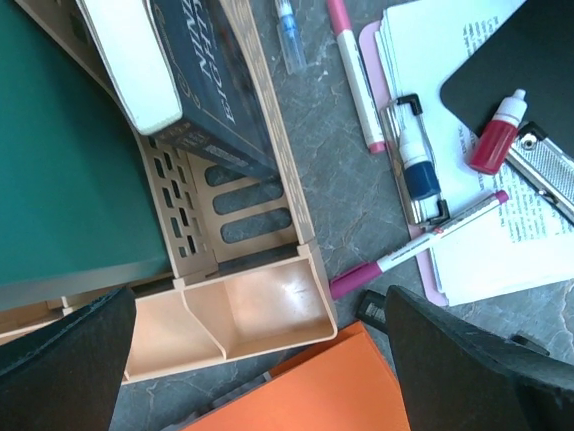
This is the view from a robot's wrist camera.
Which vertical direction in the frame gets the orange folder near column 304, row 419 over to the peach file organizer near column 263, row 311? up
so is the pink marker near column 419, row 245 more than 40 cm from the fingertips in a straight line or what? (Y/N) N
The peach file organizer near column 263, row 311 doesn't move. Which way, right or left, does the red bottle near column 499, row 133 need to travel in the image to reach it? left
